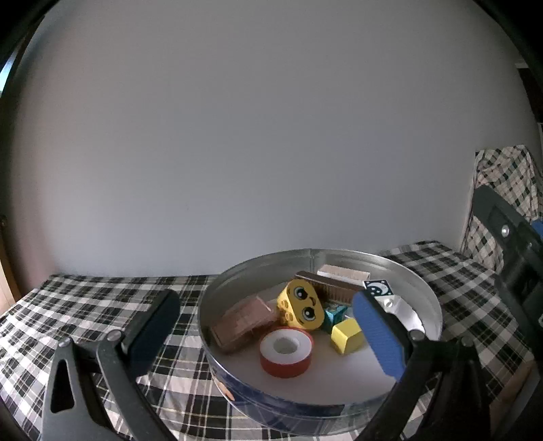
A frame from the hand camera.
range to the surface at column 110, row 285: 35 cm.
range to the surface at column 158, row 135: 33 cm.
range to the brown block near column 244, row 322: 21 cm.
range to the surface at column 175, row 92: 31 cm.
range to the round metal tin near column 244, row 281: 30 cm.
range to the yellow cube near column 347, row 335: 17 cm.
